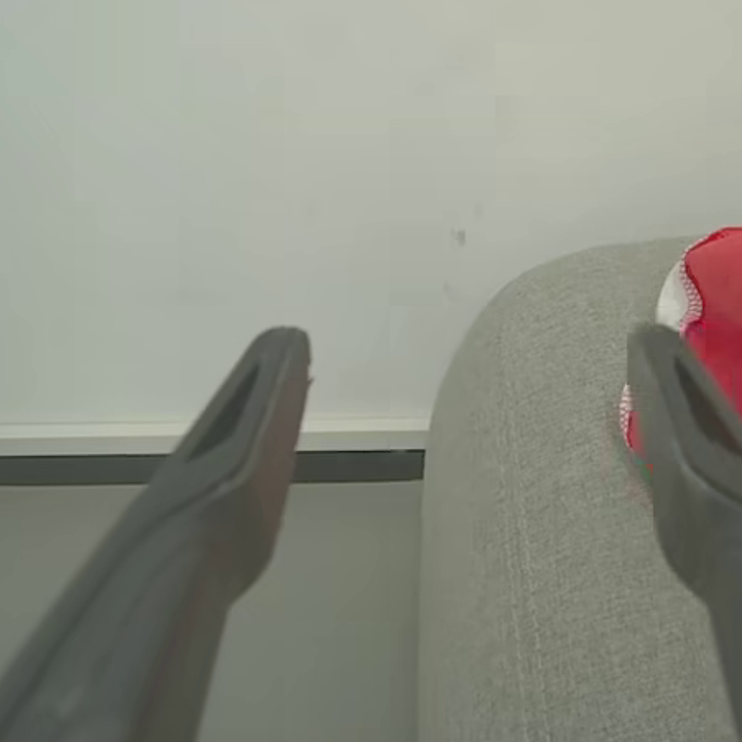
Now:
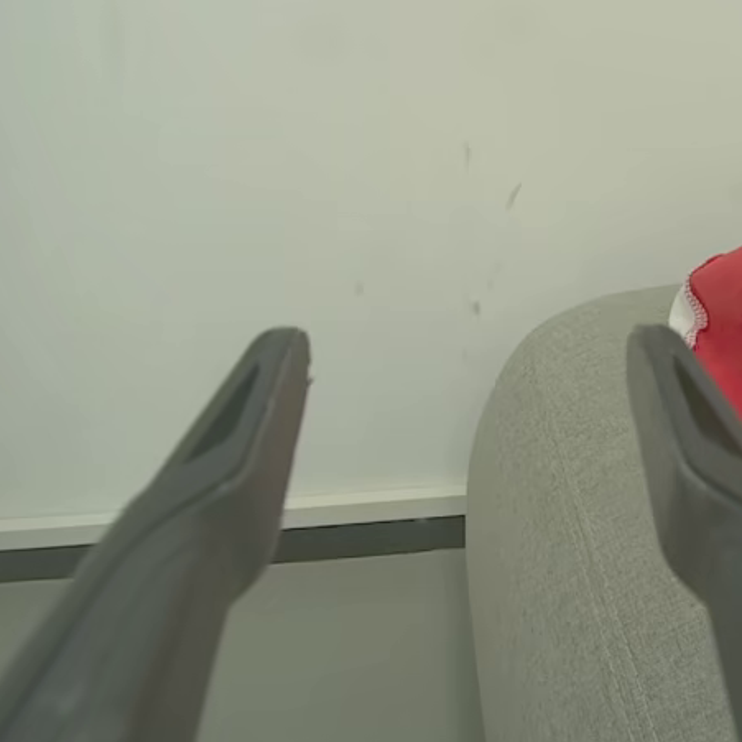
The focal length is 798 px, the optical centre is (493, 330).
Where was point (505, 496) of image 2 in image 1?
[452, 489]
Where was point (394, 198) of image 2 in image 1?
[365, 108]
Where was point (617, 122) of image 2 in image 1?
[633, 30]
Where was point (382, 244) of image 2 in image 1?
[352, 160]
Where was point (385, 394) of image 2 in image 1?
[357, 323]
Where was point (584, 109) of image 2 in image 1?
[594, 12]
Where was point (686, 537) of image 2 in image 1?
on the gripper
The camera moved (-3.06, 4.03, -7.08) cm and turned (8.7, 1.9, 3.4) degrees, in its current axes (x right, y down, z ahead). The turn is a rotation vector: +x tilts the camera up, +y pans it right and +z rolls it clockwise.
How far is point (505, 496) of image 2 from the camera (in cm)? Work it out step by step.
In image 1: (452, 489)
Lens distortion: small
With the camera's turn undone = (452, 489) rotated by (-8.7, -1.9, -3.4) degrees = (437, 623)
Parallax in y = 623 - 496 = 127 px
Pixels from centre = 623 - 330 = 293 px
Depth = (focal length × move down - pixels from centre × move ahead) / parallax = (798 × 4.03 - 293 × (-7.08)) / 127 = (3215.94 - (-2074.44)) / 127 = 5290.38 / 127 = 41.7 cm
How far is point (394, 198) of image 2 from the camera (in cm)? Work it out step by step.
In image 1: (365, 108)
Lens distortion: small
With the camera's turn undone = (365, 108) rotated by (-8.7, -1.9, -3.4) degrees = (333, 242)
Parallax in x = 333 - 394 = -61 px
Pixels from centre = 333 - 493 = -160 px
Depth = (focal length × move right - pixels from centre × move ahead) / parallax = (798 × (-3.06) - (-160) × (-7.08)) / (-61) = (-2441.88 - 1132.8) / (-61) = -3574.68 / (-61) = 58.6 cm
